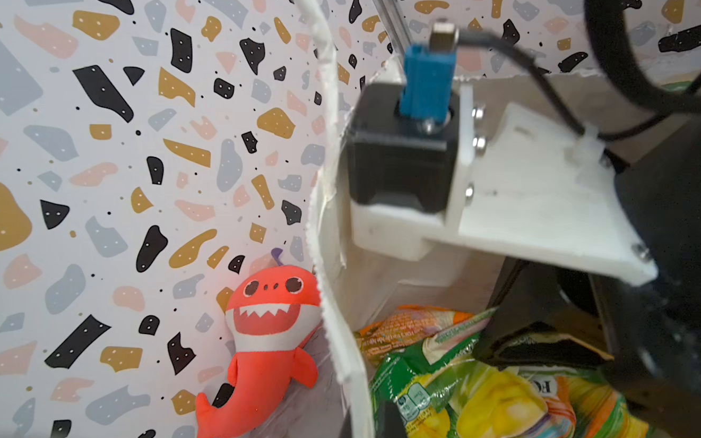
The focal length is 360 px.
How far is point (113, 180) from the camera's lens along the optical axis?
40.7 cm

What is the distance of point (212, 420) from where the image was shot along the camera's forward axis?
1.425 ft

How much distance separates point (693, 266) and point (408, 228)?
0.256 feet

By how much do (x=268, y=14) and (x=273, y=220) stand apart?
0.282m

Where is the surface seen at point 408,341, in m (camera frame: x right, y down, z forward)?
(0.033, 0.063, 0.194)

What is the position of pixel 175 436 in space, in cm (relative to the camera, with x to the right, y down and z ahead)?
(-21.5, 25.3, 46.0)

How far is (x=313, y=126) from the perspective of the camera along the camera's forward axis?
595 millimetres

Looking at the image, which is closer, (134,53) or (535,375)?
(535,375)

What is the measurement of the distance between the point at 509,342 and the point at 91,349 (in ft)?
1.400

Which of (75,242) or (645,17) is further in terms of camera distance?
(645,17)

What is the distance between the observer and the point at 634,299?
0.298 ft

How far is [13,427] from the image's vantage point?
35.7 centimetres

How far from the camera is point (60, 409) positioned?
0.381 metres

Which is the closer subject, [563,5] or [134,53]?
[134,53]

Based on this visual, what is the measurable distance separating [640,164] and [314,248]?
105 millimetres

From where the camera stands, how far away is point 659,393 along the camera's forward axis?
8.2cm

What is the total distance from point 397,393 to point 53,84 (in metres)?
0.418

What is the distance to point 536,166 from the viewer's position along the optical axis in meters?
0.108

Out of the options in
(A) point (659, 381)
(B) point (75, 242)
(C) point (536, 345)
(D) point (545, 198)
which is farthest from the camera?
(B) point (75, 242)

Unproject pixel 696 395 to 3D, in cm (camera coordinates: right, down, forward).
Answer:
(8.6, 4.1, 8.1)

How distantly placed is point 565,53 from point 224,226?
0.623m

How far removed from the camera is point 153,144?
1.420 ft

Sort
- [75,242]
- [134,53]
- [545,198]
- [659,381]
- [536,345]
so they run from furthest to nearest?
[134,53] → [75,242] → [536,345] → [545,198] → [659,381]
